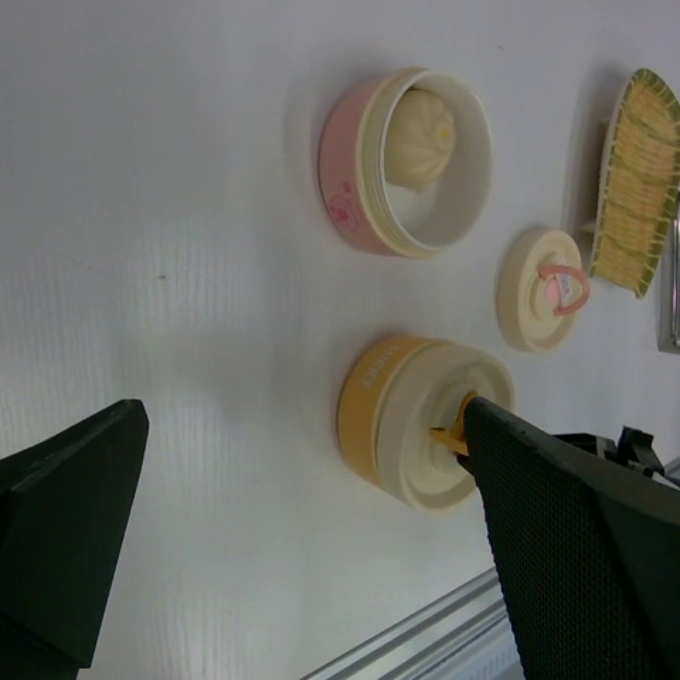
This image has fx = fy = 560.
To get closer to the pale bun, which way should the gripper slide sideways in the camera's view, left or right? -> right
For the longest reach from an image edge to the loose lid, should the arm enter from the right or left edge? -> left
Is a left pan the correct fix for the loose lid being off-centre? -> no
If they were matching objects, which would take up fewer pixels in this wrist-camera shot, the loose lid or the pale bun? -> the loose lid
